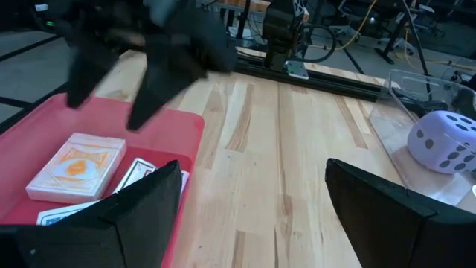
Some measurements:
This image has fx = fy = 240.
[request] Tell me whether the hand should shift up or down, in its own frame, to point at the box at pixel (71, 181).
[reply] down
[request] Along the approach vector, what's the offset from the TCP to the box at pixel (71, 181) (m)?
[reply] 0.123 m
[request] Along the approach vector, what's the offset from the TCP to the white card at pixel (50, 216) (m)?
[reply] 0.070 m
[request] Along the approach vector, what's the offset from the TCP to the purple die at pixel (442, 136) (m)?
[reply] 0.251 m
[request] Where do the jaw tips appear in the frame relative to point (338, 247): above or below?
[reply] above
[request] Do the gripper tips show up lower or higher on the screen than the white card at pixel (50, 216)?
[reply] higher
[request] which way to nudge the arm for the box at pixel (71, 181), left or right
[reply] left
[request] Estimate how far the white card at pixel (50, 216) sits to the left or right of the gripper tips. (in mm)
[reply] 169 mm left
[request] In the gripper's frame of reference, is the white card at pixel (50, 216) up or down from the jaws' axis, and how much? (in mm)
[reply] 81 mm down
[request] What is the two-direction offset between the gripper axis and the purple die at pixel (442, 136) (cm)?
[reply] 30.6 cm right / 7.9 cm down
